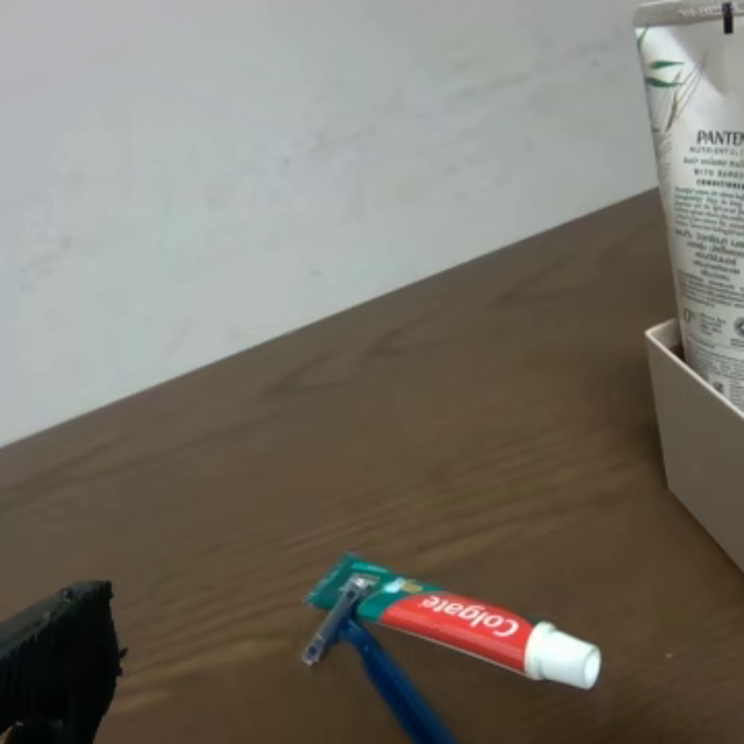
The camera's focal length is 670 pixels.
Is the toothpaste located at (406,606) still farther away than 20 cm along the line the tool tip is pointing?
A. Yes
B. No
B.

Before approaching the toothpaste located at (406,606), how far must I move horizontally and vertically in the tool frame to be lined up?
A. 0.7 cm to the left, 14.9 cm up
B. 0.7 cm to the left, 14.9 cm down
B.

